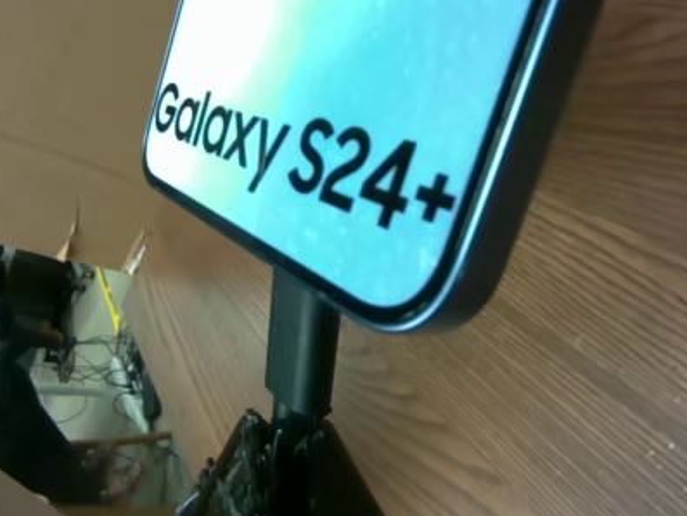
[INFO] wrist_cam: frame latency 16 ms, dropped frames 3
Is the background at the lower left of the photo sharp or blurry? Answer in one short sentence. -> The background at the lower left is blurry.
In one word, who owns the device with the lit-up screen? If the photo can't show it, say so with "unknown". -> Unknown
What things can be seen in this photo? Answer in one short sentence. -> A phone with a lit screen, a black plug-like piece below it, a wood-grain surface, dark gripper parts and some cables on the floor are in view.
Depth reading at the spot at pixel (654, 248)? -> 12.5 in
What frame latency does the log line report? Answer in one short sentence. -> The log line reports a frame latency of 16 ms.
